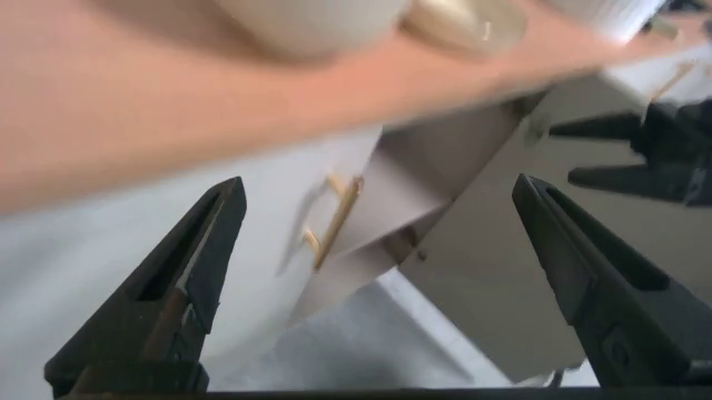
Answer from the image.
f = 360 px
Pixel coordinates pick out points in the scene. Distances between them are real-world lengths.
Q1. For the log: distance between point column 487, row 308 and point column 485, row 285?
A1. About 6.6cm apart.

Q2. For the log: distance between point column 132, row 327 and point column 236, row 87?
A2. About 14.1cm apart.

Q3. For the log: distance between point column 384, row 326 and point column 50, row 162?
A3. About 89.7cm apart.

